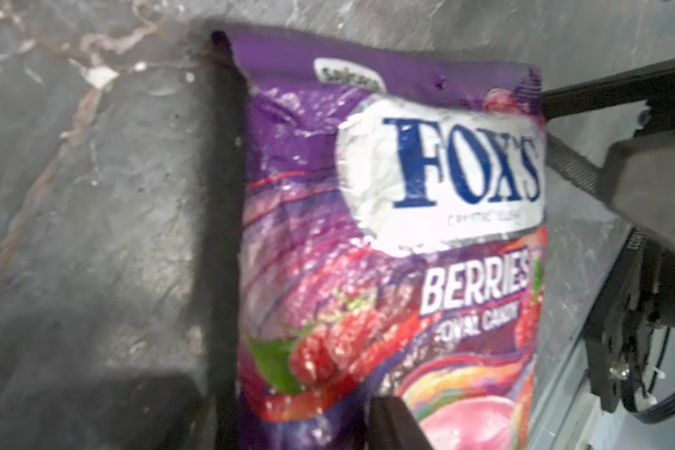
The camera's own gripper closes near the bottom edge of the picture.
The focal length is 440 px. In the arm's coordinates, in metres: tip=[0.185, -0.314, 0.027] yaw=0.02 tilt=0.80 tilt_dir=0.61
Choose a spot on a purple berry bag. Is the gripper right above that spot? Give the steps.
Purple berry bag: pixel (395, 245)
Where the gripper would land: (285, 426)
Offset right in the picture ≈ 0.019 m
Offset up in the picture ≈ 0.037 m
Picture right, in the arm's axes = (cos(yaw), sin(yaw)) = (cos(0.02), sin(0.02)) = (1.000, 0.020)
Picture up, in the arm's axes = (-sin(yaw), cos(yaw)) = (-0.020, 1.000)
Move = offset right * picture right + offset up * picture up = 0.019 * (1.000, 0.020) + 0.037 * (-0.020, 1.000) = (0.018, 0.037) m
Goal = tip + move = (0.185, -0.314) + (0.018, 0.037) = (0.203, -0.277) m
Length of the move = sqrt(0.018^2 + 0.037^2) = 0.041 m
Lined up (within 0.02 m)? 0.041 >= 0.02, so no
